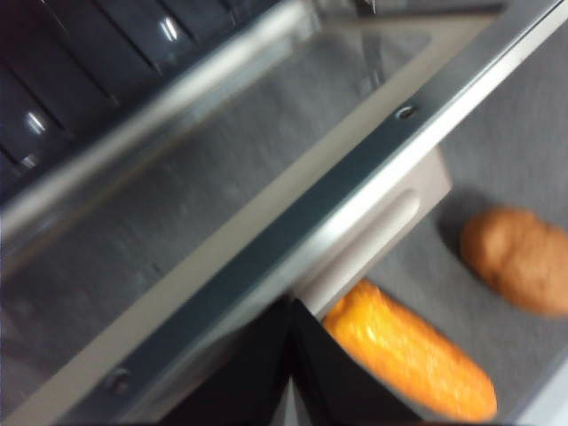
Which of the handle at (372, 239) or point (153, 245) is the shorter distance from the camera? I'd say the handle at (372, 239).
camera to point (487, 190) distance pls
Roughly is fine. About 32 cm.
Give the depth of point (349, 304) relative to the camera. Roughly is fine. Looks like 25 cm.
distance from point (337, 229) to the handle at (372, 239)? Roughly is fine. Close to 3 cm.
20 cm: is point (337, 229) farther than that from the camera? no
